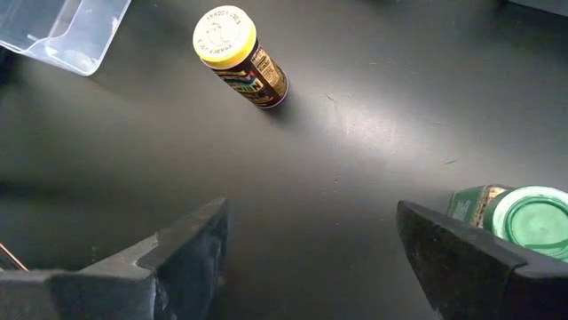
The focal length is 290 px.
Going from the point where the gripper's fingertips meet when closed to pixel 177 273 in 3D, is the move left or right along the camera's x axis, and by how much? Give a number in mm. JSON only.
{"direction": "left", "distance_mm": 36}

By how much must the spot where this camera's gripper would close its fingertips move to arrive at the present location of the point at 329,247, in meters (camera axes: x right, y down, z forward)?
(0.031, 0.066, 0.175)

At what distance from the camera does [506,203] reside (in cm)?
15.3

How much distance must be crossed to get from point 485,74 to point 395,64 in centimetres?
8.1

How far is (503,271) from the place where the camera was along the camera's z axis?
0.060 meters

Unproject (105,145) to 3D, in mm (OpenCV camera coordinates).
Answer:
(-249, -22, 392)

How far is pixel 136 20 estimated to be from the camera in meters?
0.412

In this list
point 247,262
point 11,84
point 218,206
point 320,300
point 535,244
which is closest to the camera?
point 218,206

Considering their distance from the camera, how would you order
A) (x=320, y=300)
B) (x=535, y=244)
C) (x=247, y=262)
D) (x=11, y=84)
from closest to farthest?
(x=535, y=244)
(x=320, y=300)
(x=247, y=262)
(x=11, y=84)

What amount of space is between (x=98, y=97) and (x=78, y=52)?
2.44 inches

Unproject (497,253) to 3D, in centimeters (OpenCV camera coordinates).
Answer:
(4.8, 2.1, 6.5)

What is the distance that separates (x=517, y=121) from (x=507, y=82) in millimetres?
38

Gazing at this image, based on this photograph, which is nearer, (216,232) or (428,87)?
(216,232)

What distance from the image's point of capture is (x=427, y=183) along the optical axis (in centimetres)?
26.7

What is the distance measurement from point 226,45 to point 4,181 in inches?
18.18

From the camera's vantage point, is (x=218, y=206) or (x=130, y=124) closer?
(x=218, y=206)

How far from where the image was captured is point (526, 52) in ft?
0.850

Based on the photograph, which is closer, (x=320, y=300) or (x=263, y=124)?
(x=320, y=300)

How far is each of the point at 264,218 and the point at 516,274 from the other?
0.264 metres

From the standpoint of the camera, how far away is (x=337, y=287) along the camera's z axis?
0.276m

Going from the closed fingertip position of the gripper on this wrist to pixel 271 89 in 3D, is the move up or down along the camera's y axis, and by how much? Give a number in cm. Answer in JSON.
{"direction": "up", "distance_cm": 9.1}

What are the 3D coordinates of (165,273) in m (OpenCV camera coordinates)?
(-0.026, 0.024, 0.061)

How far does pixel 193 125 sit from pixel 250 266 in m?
0.179

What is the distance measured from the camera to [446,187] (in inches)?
10.29

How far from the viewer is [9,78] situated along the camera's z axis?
476mm

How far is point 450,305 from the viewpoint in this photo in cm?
7.7

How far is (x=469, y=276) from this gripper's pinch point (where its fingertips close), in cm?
5.3
